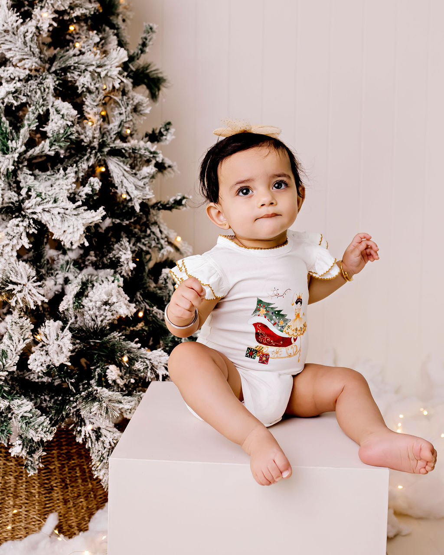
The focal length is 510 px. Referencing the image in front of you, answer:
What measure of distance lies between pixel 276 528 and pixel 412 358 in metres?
1.30

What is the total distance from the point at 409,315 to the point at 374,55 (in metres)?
0.94

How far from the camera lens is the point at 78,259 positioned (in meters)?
1.36

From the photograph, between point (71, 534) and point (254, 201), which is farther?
point (71, 534)

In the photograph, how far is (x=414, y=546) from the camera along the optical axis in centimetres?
120

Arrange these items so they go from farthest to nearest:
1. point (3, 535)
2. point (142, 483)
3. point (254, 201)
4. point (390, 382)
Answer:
point (390, 382) → point (3, 535) → point (254, 201) → point (142, 483)

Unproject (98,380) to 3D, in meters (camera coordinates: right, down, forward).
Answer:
(-0.29, 0.24, 1.21)

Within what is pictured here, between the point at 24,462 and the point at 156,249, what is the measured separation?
82 centimetres

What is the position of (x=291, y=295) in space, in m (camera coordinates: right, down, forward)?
(0.14, 0.04, 1.02)

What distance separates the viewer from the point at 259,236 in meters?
0.99

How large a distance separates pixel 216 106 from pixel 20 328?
1.05 m

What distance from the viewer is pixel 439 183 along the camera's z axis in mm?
1832

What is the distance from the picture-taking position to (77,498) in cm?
128

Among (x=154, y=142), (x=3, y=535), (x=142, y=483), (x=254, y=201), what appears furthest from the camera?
(x=154, y=142)

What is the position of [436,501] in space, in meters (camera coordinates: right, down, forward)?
(0.54, 0.56, 1.29)

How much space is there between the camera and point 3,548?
46.5 inches

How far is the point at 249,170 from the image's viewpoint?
979 millimetres

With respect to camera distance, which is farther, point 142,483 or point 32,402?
point 32,402

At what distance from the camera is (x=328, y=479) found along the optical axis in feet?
2.58

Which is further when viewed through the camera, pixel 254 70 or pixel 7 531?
pixel 254 70

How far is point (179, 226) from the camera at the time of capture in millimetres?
1825

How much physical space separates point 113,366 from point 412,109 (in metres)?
1.37

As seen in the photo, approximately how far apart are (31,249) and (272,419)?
2.43 feet
